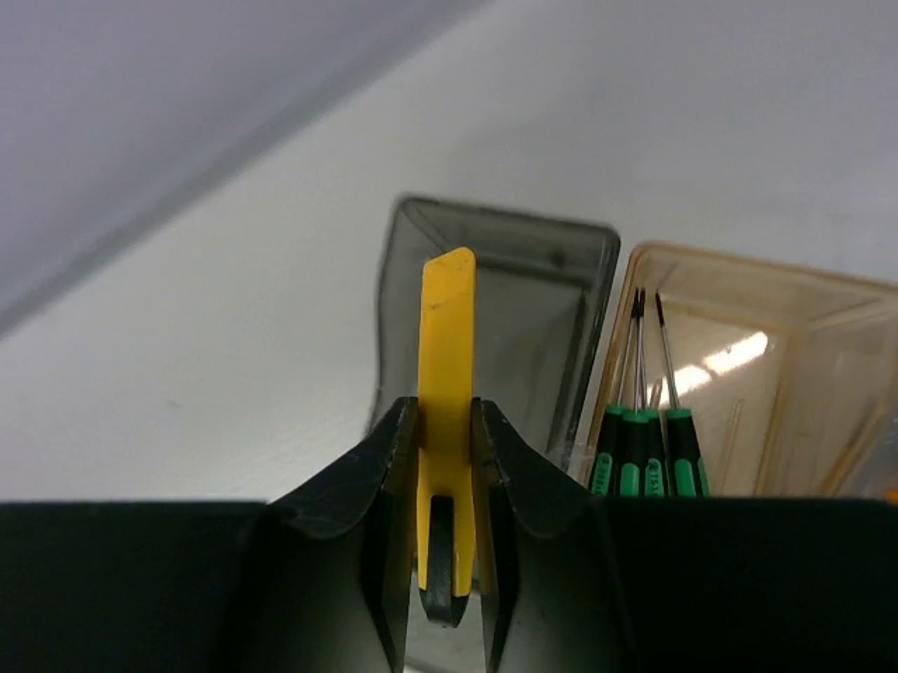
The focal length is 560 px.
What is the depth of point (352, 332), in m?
0.274
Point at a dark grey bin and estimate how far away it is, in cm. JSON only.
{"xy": [554, 295], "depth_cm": 24.9}
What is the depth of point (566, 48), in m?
0.261
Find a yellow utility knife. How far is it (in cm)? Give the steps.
Pixel: (449, 316)
Edge pixels: (445, 623), (446, 253)
Span in the image = √((446 − 445)² + (623 − 253)²) = 370 px
True span ≈ 8.7 cm
Distance from the camera = focal length × true span ÷ span in the image = 560 × 8.7 ÷ 370 = 13.2 cm
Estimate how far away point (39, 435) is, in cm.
31.7
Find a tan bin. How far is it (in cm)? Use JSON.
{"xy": [800, 351], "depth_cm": 22.0}
